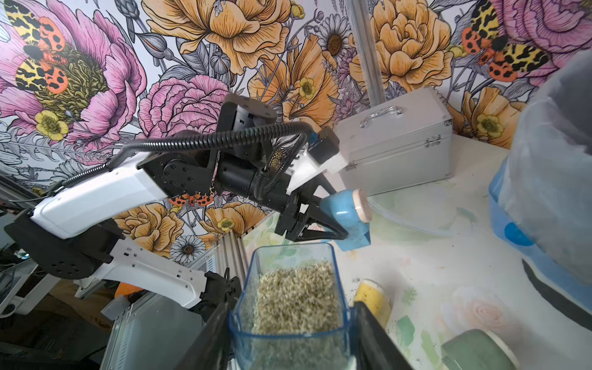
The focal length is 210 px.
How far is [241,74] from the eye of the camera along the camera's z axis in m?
0.574

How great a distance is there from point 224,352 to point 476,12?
0.611 meters

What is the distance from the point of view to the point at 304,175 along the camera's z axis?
0.908 feet

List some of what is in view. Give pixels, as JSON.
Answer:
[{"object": "pale greenish-brown shavings", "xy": [298, 295]}]

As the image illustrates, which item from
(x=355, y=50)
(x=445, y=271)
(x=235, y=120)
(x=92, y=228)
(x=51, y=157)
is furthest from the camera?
(x=355, y=50)

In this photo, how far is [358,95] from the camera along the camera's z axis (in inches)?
28.67

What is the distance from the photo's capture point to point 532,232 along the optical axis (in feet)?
0.811

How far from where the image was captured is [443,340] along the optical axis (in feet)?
1.103

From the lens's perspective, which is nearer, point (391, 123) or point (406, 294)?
point (406, 294)

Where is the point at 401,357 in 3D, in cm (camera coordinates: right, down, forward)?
(3.4, 4.7, 6.4)

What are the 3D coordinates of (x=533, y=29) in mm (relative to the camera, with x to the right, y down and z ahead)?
(398, -251, 340)

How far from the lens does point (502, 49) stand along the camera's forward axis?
0.389 m

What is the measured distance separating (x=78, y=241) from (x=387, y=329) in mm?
543

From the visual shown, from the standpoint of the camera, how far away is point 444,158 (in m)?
0.465

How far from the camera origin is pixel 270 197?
300 millimetres

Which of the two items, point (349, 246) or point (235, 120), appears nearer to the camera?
point (235, 120)

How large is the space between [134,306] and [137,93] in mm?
743

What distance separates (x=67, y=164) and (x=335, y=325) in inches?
29.53
